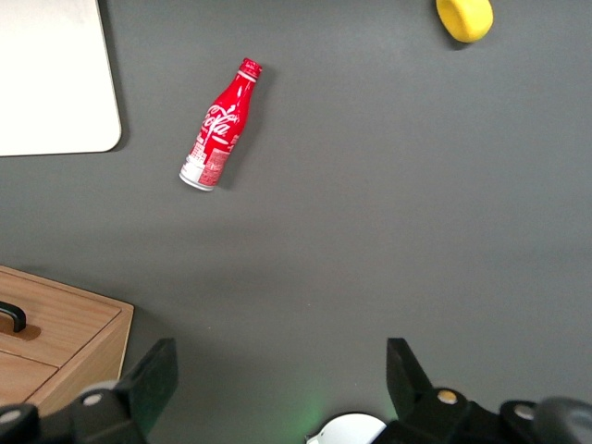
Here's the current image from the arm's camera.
Input: From this vantage point, how far off is the point at x=51, y=74 (centimetres)?
Output: About 50.5 centimeters.
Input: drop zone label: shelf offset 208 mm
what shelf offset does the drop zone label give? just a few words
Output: 208 mm
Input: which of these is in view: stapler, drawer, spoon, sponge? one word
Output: drawer
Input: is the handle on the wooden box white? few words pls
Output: no, the handle is black
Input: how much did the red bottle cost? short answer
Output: can't tell from the photo
